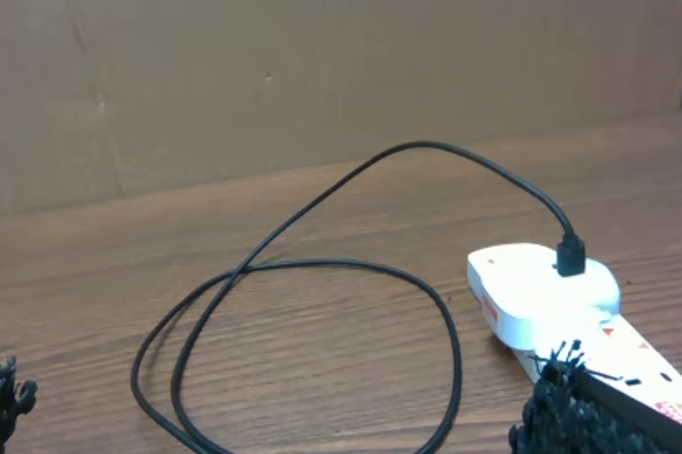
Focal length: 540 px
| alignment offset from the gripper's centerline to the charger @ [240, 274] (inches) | left: 1.3 / down: 7.6 |
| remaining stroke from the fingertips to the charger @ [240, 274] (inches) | 13.0 |
